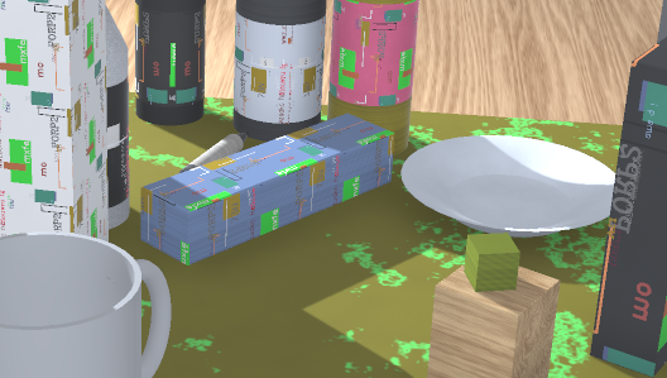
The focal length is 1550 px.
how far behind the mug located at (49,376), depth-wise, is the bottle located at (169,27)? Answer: 0.430 metres
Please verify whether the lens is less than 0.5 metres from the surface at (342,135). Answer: No
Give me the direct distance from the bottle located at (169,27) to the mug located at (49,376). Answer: 0.473 metres
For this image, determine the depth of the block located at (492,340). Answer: 0.800 metres
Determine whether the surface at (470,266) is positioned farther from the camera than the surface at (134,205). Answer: No
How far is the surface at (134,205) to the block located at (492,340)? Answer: 0.311 metres
